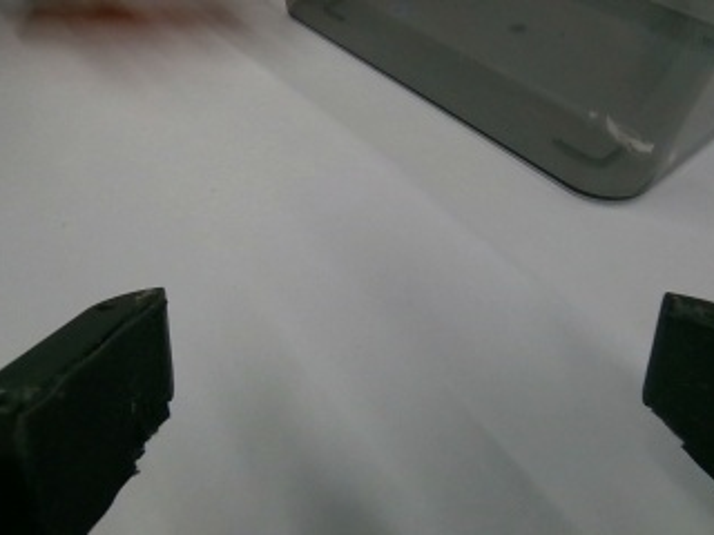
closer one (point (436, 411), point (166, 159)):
Point (436, 411)
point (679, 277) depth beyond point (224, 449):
28 millimetres
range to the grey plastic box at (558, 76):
228 millimetres
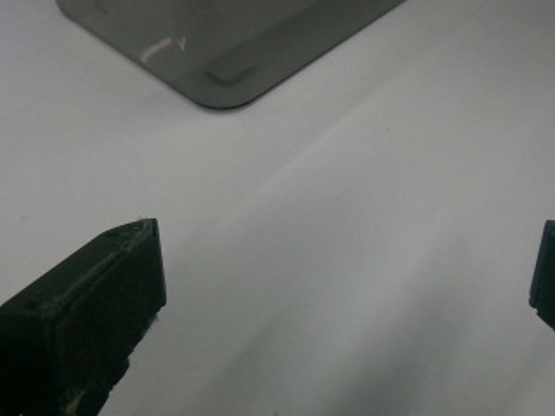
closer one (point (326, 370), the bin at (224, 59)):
Point (326, 370)
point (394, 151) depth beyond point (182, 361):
47 millimetres
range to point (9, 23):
244 millimetres
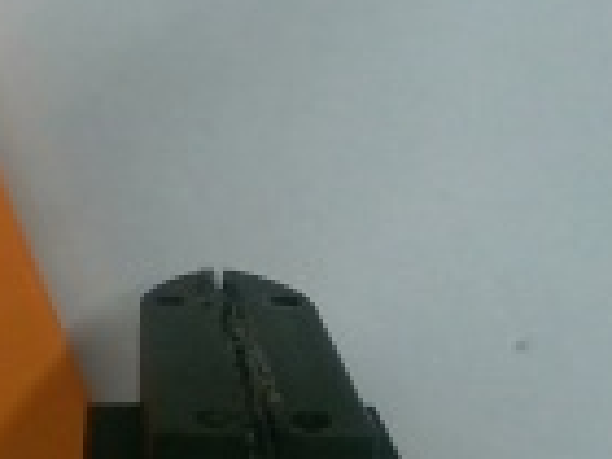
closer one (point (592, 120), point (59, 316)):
Point (59, 316)
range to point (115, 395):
107 millimetres
